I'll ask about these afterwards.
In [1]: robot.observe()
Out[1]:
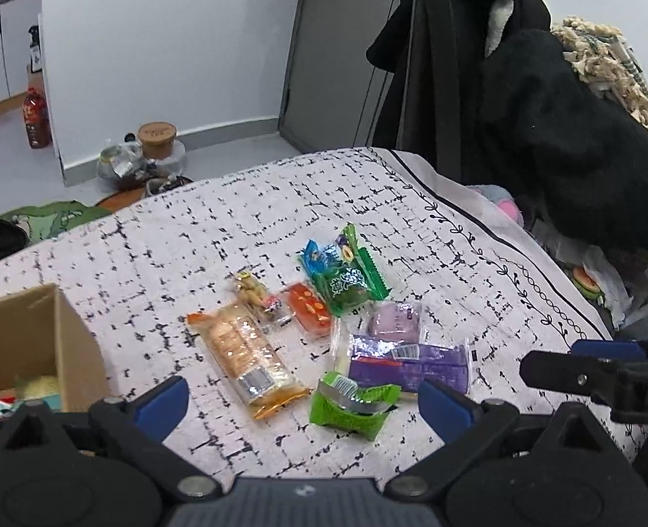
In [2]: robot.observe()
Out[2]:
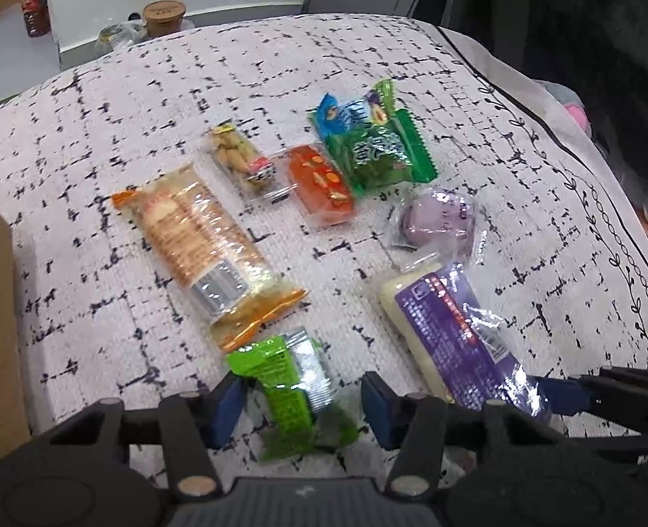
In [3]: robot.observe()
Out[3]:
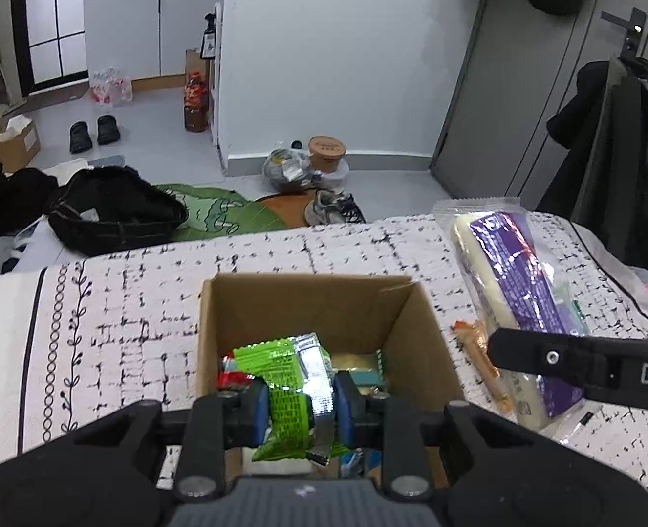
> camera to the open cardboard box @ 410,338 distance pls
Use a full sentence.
The distance from the camera to the open cardboard box @ 410,338 is 27.0 cm.
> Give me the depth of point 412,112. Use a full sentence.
From the lens, point 412,112 is about 141.4 cm away.
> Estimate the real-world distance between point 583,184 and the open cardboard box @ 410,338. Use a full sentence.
The direct distance between point 583,184 and the open cardboard box @ 410,338 works out to 55.8 cm.
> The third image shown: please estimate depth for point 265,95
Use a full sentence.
The camera sees point 265,95 at a depth of 121.6 cm.
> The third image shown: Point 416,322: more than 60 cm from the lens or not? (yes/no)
no
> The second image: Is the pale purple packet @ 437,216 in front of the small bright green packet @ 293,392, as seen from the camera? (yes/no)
no
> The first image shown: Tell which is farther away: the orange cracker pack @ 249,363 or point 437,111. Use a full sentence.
Seen from the camera, of the orange cracker pack @ 249,363 and point 437,111 the further one is point 437,111.
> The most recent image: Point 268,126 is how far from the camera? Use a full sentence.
Point 268,126 lies at roughly 130.3 cm from the camera.
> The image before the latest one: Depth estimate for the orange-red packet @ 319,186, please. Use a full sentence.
The orange-red packet @ 319,186 lies at roughly 19.2 cm from the camera.
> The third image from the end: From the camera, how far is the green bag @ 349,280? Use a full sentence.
The distance from the camera to the green bag @ 349,280 is 30.9 cm.
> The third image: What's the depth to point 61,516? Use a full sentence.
In camera coordinates, point 61,516 has a depth of 3.7 cm.
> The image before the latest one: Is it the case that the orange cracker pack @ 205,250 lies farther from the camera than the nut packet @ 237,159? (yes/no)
no
